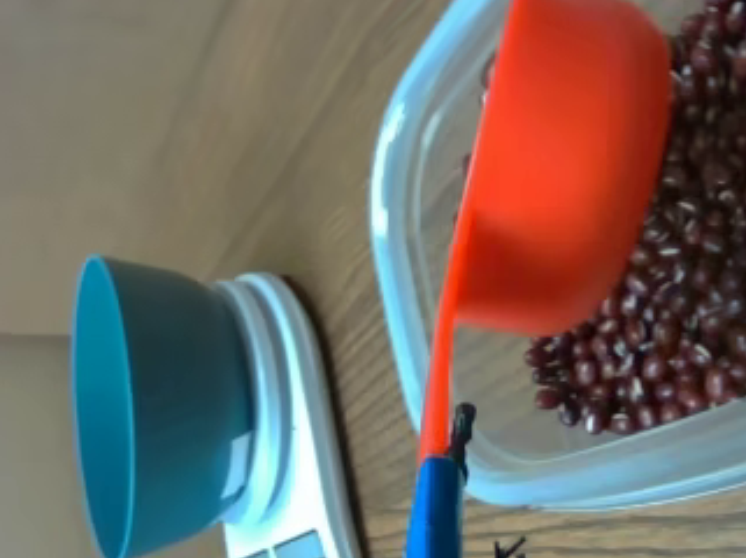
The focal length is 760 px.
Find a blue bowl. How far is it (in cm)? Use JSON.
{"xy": [161, 380], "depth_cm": 34.9}
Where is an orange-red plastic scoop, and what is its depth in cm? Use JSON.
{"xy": [575, 122], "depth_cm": 12.5}
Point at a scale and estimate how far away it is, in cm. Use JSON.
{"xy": [289, 526], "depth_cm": 40.4}
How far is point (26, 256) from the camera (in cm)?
84.0
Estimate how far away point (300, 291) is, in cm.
43.6
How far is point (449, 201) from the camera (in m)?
0.213
